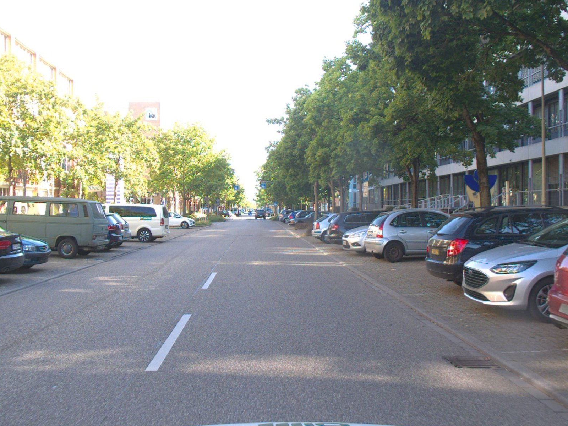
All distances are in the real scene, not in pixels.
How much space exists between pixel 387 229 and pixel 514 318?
9.24 m

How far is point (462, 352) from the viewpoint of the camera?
21.2ft

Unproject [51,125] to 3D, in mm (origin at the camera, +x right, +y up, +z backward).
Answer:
(-12122, 4355, -29600)

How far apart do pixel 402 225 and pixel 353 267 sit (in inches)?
96.4

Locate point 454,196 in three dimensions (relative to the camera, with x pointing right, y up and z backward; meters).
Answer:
(14.87, 1.39, -50.34)

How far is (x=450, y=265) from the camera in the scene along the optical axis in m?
10.3

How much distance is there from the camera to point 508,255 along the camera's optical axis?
818 cm

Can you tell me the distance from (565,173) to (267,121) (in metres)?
22.7

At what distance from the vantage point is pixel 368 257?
60.3 feet

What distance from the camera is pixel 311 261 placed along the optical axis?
17.6 metres

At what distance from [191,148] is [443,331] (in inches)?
1981

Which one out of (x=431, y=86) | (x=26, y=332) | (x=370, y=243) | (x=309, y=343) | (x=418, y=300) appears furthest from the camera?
(x=370, y=243)

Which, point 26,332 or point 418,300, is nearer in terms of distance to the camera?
point 26,332

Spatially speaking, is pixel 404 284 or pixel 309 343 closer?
pixel 309 343

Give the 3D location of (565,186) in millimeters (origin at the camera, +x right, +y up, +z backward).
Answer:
(16228, 1479, -33344)

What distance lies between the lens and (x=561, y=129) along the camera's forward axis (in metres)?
33.6

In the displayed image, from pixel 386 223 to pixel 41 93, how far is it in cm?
2015

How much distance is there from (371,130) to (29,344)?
14.2 m

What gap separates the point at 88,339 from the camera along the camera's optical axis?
7024 mm

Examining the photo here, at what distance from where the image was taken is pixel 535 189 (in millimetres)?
39869

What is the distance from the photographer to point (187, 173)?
5590cm

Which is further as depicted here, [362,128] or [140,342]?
[362,128]

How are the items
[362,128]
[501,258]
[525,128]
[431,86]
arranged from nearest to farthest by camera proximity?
[501,258]
[431,86]
[362,128]
[525,128]
